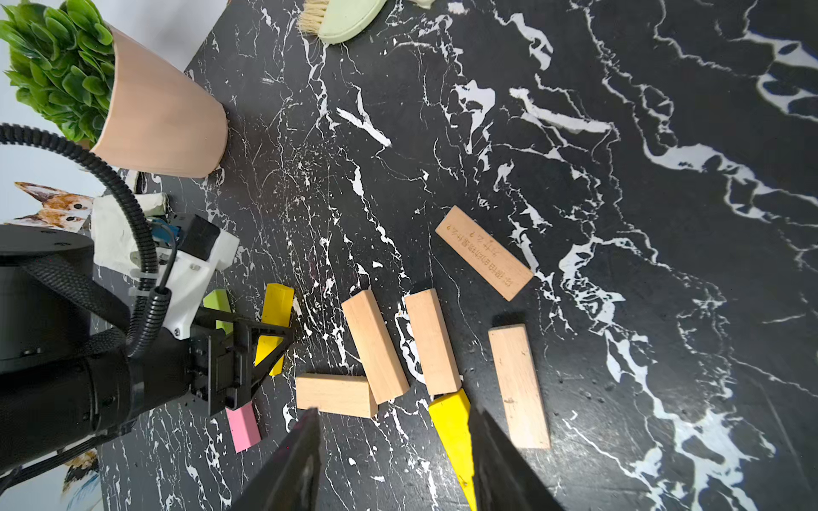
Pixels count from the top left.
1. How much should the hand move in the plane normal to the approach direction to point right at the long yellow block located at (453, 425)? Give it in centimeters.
4.1cm to the right and 11.4cm down
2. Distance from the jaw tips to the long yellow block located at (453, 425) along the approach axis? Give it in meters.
0.079m
